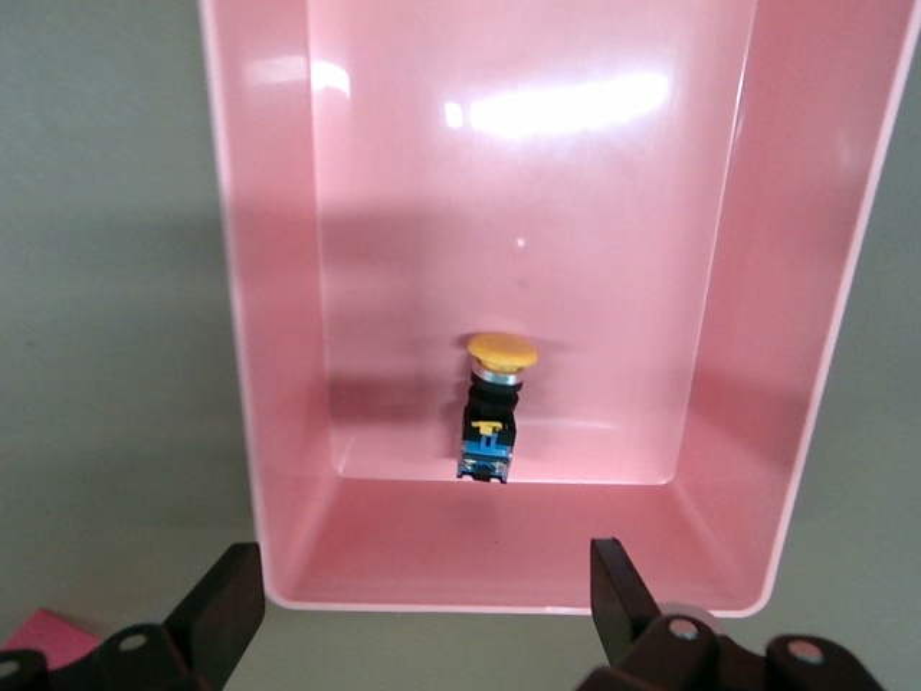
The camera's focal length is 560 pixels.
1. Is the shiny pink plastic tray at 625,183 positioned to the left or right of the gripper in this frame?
Right.
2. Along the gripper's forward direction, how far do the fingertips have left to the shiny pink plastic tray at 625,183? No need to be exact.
Around 14 cm.
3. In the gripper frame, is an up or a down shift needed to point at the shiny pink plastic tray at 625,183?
Up.
